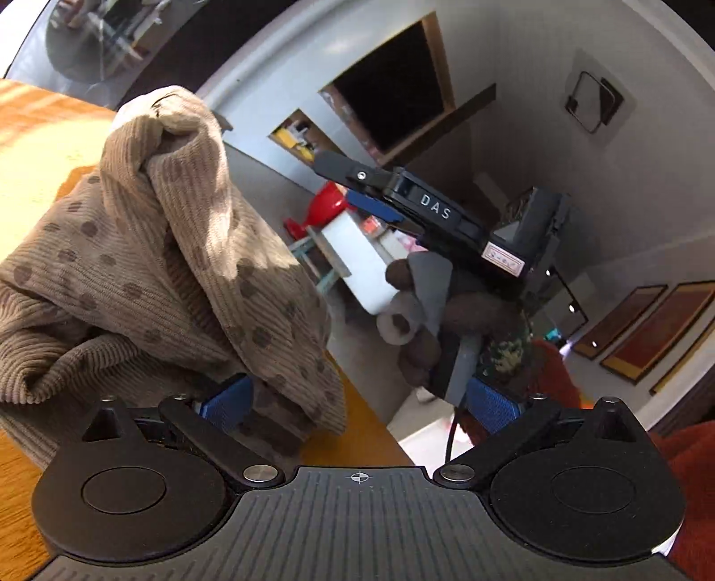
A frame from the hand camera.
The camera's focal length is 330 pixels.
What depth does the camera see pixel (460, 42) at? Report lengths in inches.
About 92.7 inches
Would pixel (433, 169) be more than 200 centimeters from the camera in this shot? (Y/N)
Y
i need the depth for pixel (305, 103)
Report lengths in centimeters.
About 224.3 centimeters
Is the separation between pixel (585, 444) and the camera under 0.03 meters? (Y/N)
N
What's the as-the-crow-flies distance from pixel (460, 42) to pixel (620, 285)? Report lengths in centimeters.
About 400.3 centimeters
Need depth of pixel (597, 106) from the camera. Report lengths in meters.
About 2.038 meters
